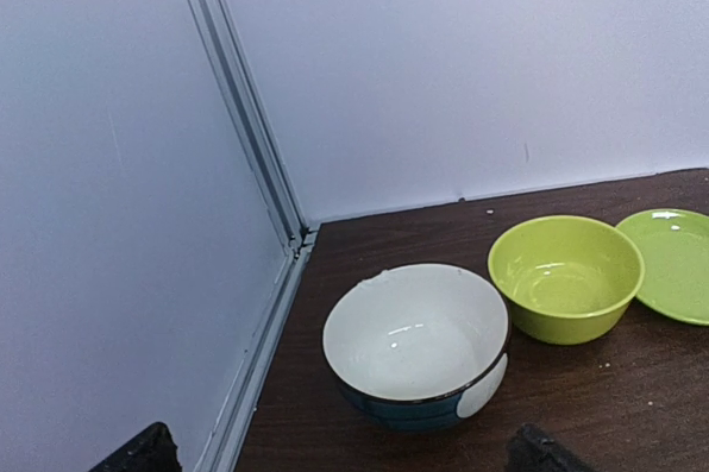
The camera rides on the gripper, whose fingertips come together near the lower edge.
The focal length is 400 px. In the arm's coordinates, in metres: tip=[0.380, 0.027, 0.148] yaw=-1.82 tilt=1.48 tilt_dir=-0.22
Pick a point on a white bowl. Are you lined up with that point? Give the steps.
White bowl: pixel (412, 333)
Going straight down, the gripper lands: below the picture
Gap right in the picture ≈ 0.021 m
Gap up in the picture ≈ 0.150 m
Picture right, in the arm's axes = (cos(yaw), sin(yaw)) = (cos(-1.82), sin(-1.82)) = (-0.247, -0.969)
Picture up, in the arm's axes = (-sin(yaw), cos(yaw)) = (0.969, -0.247)
Move = gap right × picture right + gap up × picture up = 0.021 × (-0.247, -0.969) + 0.150 × (0.969, -0.247) = (0.140, -0.057) m
Target = tip + move = (0.380, 0.027) + (0.140, -0.057) = (0.520, -0.030) m
Distance to move = √(0.140² + (-0.057)²) = 0.151 m
Lined up (within 0.02 m)? 0.151 ≥ 0.02, so no
